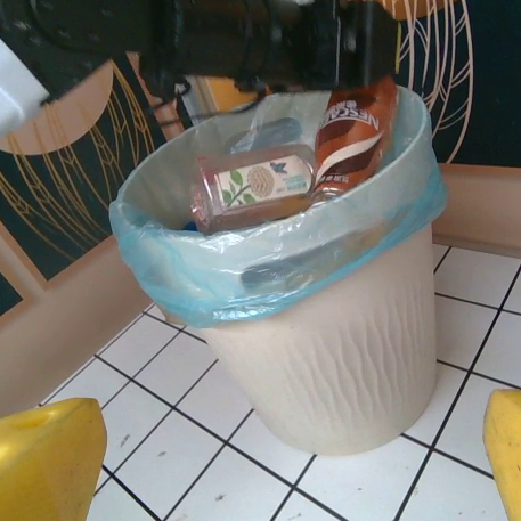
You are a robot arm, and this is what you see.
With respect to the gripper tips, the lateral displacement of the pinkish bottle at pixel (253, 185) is 2.5 centimeters left.
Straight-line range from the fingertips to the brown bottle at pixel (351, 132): 26.9 centimeters.
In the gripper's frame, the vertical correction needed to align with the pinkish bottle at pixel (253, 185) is 3.8 centimeters down.
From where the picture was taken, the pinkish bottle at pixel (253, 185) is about 35.3 centimeters away.
